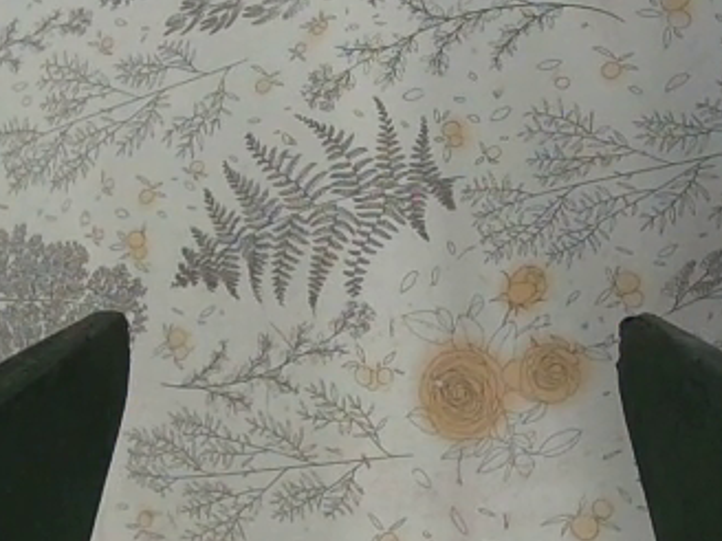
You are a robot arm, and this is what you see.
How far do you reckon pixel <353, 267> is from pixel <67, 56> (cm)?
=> The distance is about 22.3 centimetres.
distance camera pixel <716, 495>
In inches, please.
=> I'd estimate 4.2 inches.
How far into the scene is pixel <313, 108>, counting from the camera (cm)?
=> Roughly 44.1 centimetres from the viewpoint.
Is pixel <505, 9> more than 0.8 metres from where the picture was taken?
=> No.
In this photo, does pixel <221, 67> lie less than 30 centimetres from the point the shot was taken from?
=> No.
